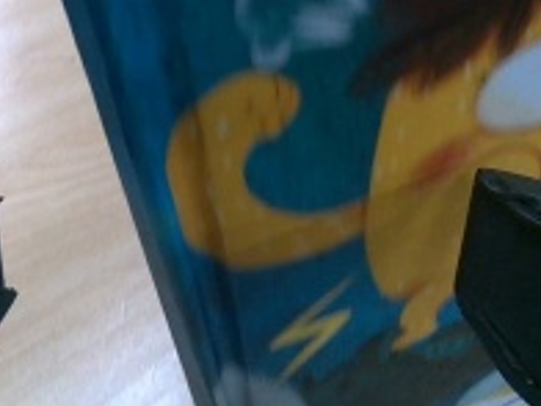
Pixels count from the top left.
(1) Would you say the spot at pixel 277,255 sits under 0.047 meters away from the camera? True or false?
Solution: false
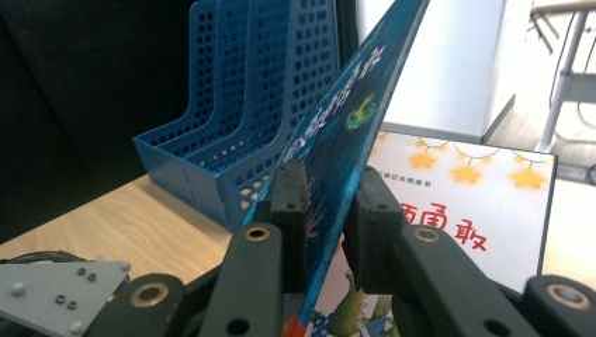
(2) Would you say the spot at pixel 121,87 sits under 0.58 meters away from the camera? True or false?
Solution: false
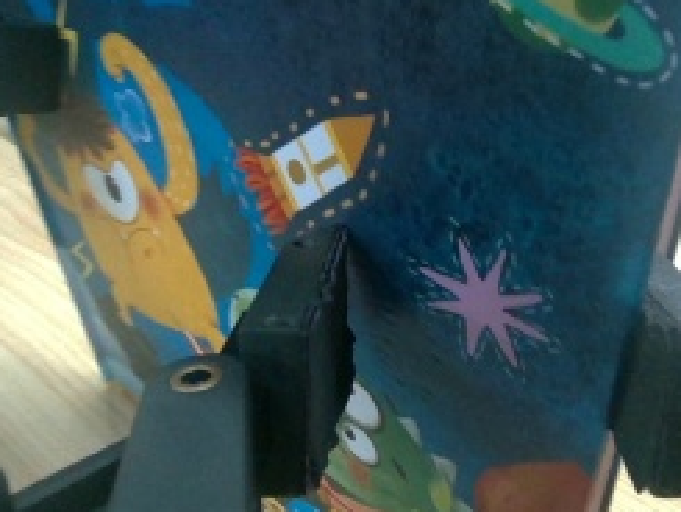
(3) Would you say the spot at pixel 624,396 sits under 0.19 meters away from the camera? True or false?
Solution: true
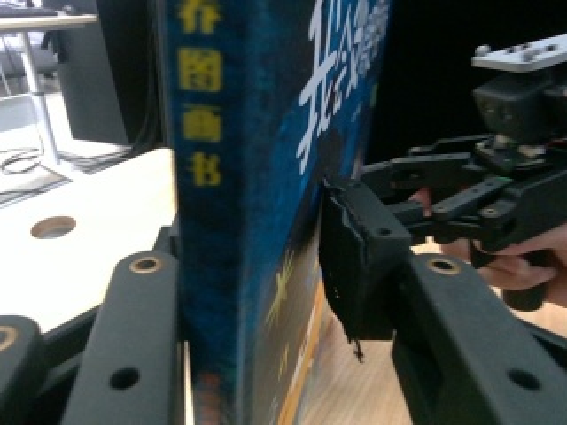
(4) Would you say the spot at pixel 0,224 sits under 0.2 meters away from the camera? True or false?
Solution: false
